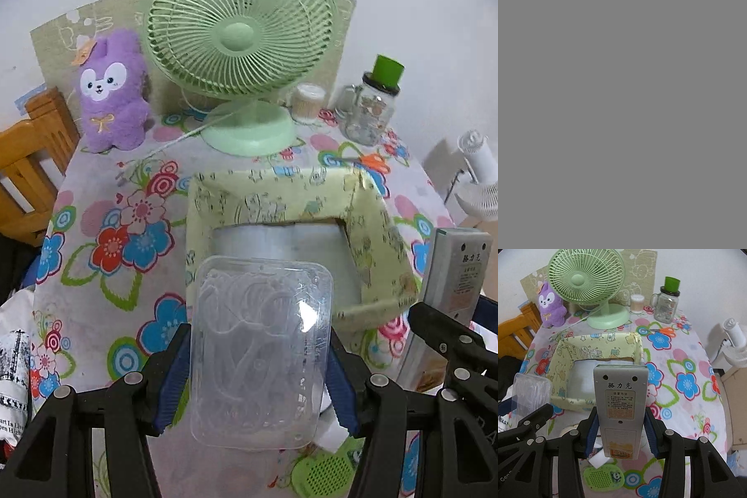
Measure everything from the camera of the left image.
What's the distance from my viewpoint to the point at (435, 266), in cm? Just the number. 11.0
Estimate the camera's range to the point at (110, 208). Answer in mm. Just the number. 338
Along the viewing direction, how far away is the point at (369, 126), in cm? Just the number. 39.9
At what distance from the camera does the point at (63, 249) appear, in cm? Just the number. 30.0
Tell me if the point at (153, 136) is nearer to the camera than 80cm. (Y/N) Y
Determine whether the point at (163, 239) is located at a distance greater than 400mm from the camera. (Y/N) N
